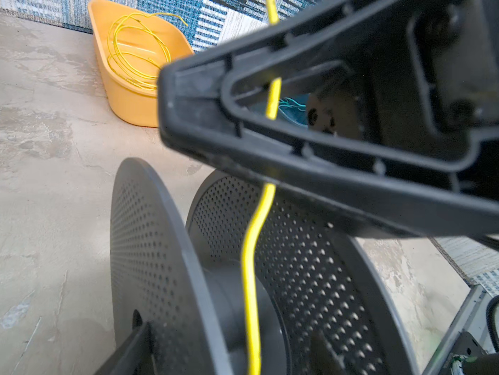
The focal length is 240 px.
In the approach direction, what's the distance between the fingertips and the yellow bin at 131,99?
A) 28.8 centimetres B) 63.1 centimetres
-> A) 28.8 centimetres
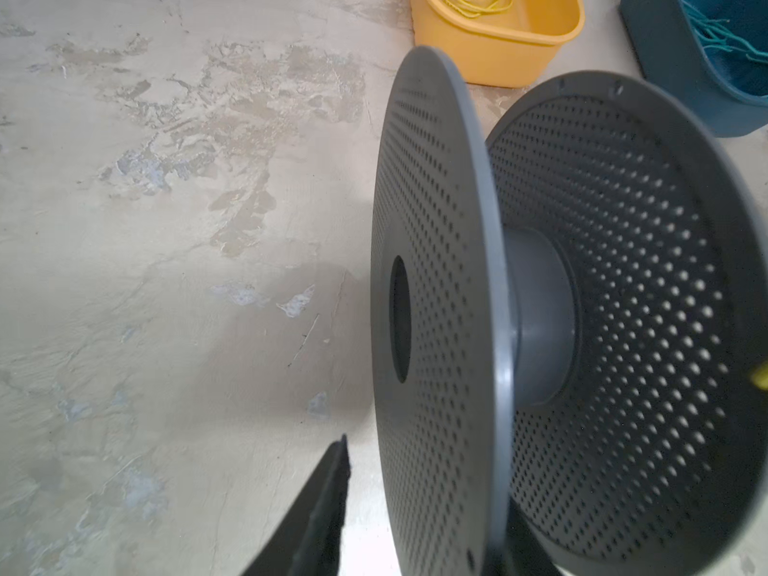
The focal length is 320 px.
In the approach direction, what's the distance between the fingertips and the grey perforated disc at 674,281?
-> 1.8 centimetres
